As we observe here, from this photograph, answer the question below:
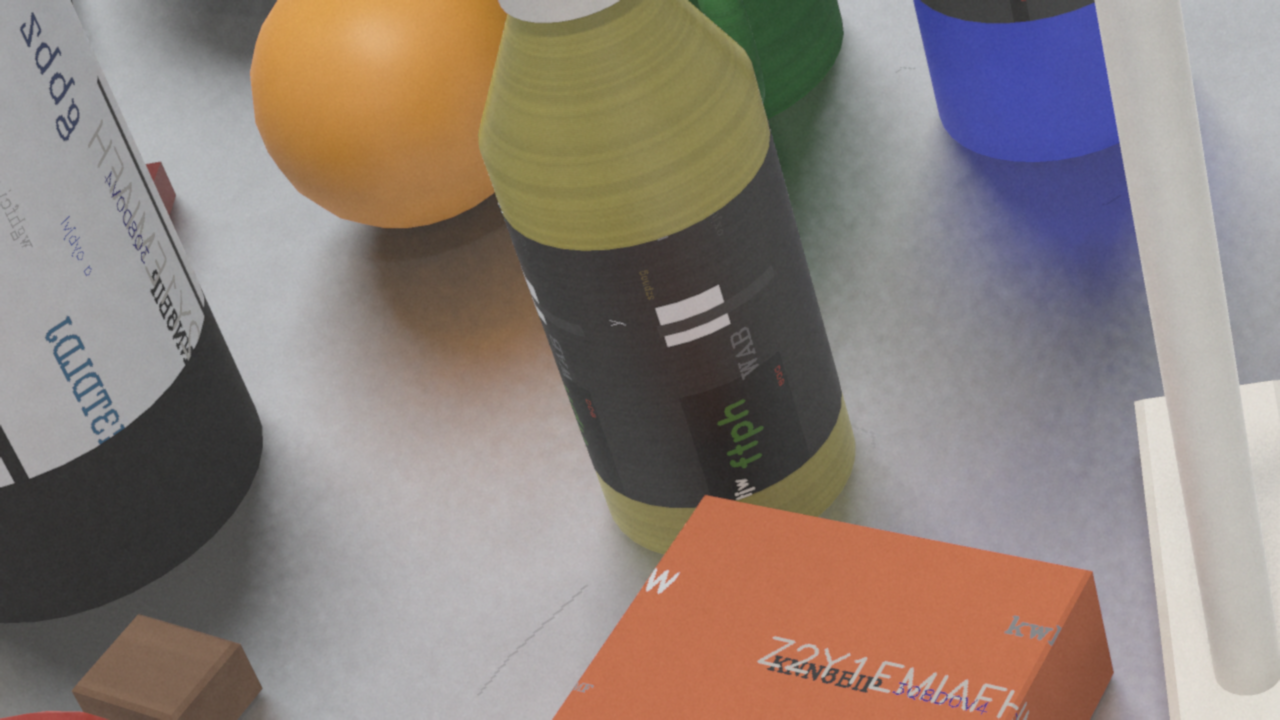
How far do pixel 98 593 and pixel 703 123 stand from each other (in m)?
0.190

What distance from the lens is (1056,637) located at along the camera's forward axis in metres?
0.486

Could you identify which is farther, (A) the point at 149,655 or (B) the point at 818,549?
(A) the point at 149,655

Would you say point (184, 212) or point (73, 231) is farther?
point (184, 212)

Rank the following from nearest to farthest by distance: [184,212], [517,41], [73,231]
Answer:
[517,41], [73,231], [184,212]

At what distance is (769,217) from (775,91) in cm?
15.9

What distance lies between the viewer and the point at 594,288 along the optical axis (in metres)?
0.523

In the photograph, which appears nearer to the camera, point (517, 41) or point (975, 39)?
point (517, 41)

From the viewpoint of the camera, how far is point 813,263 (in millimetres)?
635

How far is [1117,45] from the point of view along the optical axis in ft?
1.314

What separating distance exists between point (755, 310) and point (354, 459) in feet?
0.428

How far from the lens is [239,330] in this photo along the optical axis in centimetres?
67.4

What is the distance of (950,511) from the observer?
1.835ft

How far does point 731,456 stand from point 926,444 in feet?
0.167

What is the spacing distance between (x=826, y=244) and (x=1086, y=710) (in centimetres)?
16.9

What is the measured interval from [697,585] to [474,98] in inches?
6.92

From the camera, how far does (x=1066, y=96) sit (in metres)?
0.630

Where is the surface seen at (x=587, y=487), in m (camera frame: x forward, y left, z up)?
(0.594, 0.012, -0.028)

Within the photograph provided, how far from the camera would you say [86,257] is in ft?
1.858

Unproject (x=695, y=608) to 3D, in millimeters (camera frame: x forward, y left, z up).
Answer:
(514, -11, -47)

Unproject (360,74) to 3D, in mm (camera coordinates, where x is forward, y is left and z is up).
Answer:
(643, 66, 68)

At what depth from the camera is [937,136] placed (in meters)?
0.661

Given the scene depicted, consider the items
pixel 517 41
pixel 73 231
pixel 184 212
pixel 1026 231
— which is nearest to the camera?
pixel 517 41
